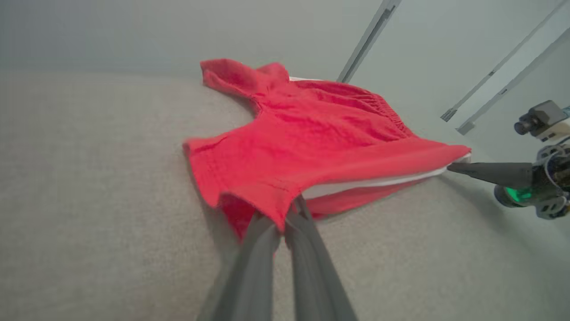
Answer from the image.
Checking the surface at column 498, row 222 against the surface at column 438, row 133, the farther from the camera turns out to be the surface at column 438, row 133.
Checking the surface at column 367, row 58 against the surface at column 170, row 129, the farther from the camera turns out to be the surface at column 367, row 58.
Checking the surface at column 422, row 205 against the surface at column 89, row 228, the farther from the camera turns out to be the surface at column 422, row 205.
The image puts the surface at column 132, row 33 at a depth of 34.1 centimetres.
The Euclidean distance from the surface at column 422, row 205 to the surface at column 438, row 133 measures 39.0 centimetres.
